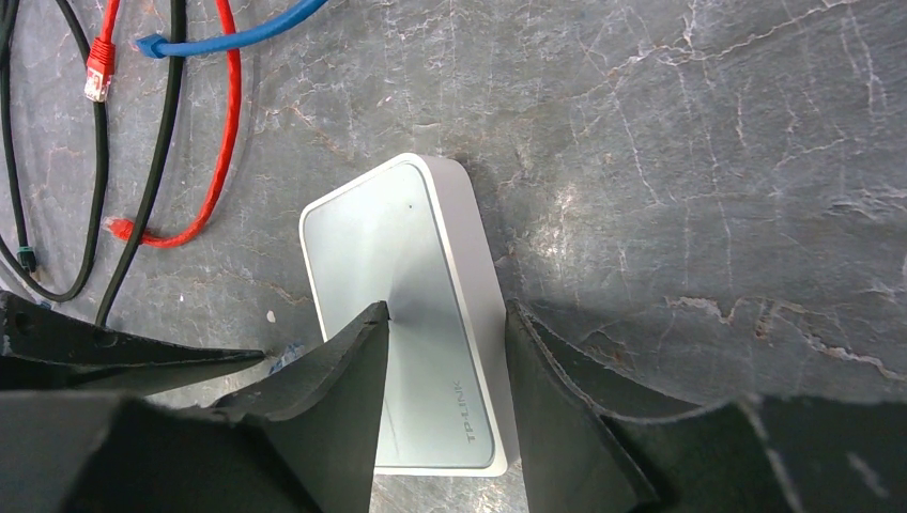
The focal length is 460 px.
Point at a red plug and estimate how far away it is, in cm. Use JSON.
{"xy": [102, 56], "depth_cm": 31.4}
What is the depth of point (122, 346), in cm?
17.6
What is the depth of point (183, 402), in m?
0.30
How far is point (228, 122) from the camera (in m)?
0.22
